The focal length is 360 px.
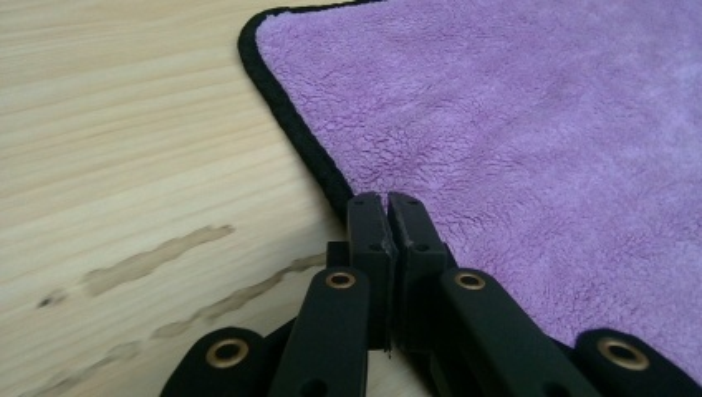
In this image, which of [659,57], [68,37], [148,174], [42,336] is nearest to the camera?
[42,336]

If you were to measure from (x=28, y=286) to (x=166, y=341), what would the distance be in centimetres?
4.5

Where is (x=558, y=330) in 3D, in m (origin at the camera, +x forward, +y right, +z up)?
(0.108, 0.063, -0.040)

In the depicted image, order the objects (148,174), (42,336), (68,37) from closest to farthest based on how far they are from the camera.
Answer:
(42,336)
(148,174)
(68,37)

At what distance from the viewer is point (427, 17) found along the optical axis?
20.3 centimetres

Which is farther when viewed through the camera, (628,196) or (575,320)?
(628,196)

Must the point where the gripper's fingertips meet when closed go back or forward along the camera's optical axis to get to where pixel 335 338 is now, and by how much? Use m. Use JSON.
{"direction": "back", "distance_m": 0.058}

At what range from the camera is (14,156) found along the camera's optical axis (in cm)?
12.7

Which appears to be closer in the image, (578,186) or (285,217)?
(285,217)

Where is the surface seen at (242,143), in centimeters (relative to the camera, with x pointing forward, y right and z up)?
(14.3, -4.3, 2.2)

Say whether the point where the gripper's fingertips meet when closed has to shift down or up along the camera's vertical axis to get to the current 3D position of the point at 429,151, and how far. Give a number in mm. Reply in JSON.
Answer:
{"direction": "up", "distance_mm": 27}

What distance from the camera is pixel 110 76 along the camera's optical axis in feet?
0.494

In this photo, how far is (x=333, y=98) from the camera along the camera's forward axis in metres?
0.160

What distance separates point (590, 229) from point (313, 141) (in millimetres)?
118

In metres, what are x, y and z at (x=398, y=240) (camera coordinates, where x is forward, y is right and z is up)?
(0.088, 0.011, -0.010)

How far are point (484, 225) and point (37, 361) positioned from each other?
14.2cm

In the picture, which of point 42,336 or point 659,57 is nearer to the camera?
point 42,336

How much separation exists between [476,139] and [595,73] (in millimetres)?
106

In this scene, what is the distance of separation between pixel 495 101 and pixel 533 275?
0.094 metres

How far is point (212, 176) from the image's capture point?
0.439ft

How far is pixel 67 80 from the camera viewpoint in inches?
5.78

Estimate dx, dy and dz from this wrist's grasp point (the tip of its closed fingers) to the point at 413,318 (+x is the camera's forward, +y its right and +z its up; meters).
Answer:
(-0.032, 0.004, -0.020)

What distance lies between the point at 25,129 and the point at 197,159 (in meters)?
0.064

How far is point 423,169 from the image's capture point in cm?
14.1

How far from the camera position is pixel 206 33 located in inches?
6.79

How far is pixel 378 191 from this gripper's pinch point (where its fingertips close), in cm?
1.8

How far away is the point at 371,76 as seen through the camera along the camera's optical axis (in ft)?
0.559
